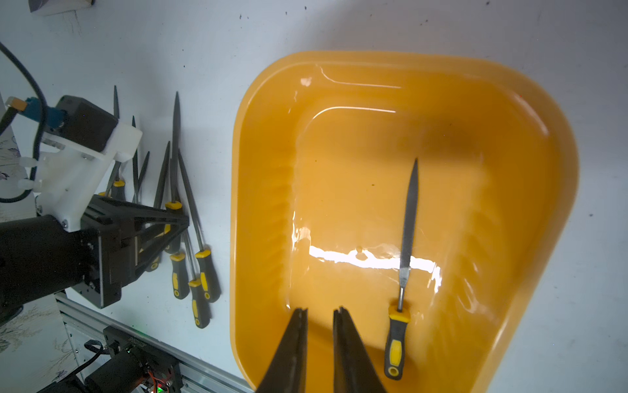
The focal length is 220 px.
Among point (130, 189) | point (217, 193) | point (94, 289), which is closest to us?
point (94, 289)

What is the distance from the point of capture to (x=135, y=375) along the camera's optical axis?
36.6 centimetres

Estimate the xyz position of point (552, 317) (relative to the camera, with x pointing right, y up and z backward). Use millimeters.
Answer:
(164, -79, -152)

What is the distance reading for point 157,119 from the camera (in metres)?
0.252

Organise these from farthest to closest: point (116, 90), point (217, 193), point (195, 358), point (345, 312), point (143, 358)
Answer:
point (143, 358) → point (195, 358) → point (116, 90) → point (217, 193) → point (345, 312)

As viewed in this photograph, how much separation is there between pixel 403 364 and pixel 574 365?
0.372 feet

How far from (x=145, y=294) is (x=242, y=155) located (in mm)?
351

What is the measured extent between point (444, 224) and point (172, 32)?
297mm

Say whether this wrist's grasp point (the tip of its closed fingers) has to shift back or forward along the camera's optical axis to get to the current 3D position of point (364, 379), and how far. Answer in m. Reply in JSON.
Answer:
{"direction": "back", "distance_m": 0.036}

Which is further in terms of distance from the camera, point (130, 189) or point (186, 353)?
point (186, 353)

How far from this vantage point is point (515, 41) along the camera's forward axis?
12.9 centimetres

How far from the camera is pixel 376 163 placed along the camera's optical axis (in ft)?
0.560

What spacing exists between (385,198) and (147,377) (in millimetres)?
489

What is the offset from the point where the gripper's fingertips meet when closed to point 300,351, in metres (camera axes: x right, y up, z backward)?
(-0.005, 0.004, 0.025)

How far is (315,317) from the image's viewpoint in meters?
0.225

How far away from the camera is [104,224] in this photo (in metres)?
0.175

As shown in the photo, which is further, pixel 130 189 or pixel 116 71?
pixel 130 189

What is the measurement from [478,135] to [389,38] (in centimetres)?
8.5

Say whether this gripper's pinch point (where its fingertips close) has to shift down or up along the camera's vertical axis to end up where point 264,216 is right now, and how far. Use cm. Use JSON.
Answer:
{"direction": "up", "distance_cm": 3.4}

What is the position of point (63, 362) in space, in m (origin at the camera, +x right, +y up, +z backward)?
(-0.597, -0.368, -0.523)

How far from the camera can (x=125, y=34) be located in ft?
0.794

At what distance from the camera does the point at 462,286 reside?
0.156 m

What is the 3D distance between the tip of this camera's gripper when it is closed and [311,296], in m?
0.134

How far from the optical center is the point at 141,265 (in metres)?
0.210

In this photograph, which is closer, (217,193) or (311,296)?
(311,296)

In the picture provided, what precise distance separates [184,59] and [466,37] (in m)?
0.242

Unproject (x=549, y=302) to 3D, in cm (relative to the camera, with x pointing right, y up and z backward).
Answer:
(16.1, -6.8, -15.1)
